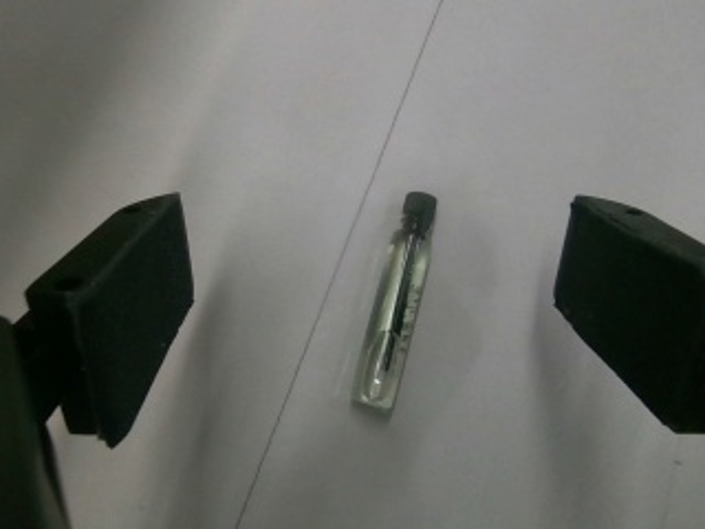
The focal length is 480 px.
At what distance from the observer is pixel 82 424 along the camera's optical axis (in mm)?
72

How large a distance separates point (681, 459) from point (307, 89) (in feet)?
0.434

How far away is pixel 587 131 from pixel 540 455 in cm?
8.7

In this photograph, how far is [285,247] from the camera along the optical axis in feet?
0.392

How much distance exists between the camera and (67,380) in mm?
69

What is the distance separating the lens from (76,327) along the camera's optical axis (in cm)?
6.6

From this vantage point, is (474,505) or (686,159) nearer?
(474,505)

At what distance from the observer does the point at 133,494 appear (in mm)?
105

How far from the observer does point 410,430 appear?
0.112 metres

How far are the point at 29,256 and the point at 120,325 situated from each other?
6.0cm

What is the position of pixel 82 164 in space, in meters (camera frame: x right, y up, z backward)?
(-0.069, 0.026, -0.120)

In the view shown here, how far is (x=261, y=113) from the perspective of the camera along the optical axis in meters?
0.127

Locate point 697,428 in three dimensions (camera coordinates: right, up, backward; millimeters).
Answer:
(54, -26, -75)

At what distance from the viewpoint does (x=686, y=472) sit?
0.377 ft

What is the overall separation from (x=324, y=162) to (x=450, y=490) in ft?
0.281

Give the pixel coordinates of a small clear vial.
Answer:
[395,303]

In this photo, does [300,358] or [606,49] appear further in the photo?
[606,49]
